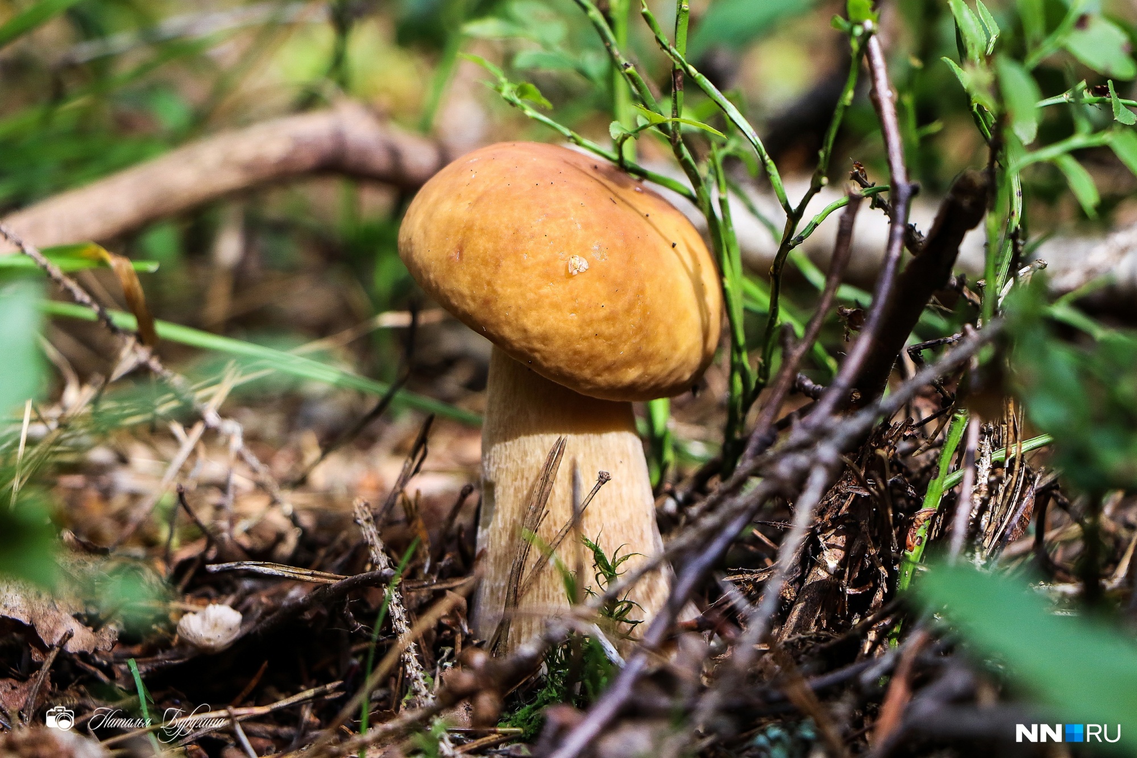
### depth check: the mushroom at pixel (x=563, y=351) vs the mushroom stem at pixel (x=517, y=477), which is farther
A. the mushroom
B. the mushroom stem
B

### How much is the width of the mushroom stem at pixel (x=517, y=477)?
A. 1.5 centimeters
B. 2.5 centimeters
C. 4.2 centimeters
C

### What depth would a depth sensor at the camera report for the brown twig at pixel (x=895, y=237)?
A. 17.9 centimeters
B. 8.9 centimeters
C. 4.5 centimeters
A

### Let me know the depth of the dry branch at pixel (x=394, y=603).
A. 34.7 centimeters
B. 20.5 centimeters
B

